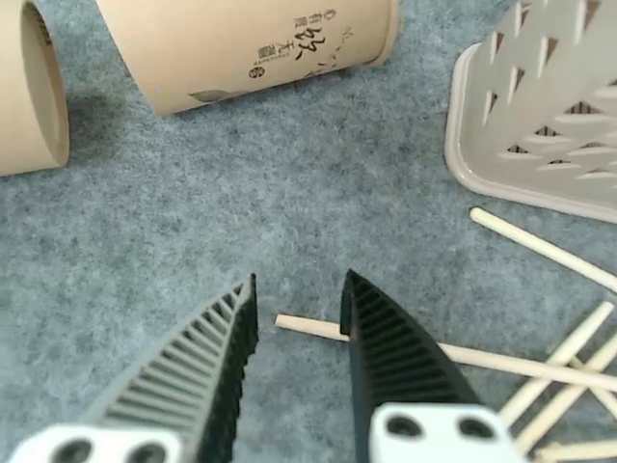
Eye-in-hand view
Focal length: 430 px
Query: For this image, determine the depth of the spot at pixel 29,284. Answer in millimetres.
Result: 172 mm
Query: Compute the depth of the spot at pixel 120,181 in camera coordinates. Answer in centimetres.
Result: 18.5 cm
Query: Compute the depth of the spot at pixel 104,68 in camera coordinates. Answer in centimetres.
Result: 19.6 cm
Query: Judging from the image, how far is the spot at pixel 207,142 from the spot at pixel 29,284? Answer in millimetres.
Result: 91 mm
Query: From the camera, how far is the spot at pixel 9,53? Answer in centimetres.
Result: 14.3 cm
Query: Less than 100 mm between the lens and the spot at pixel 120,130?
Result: no
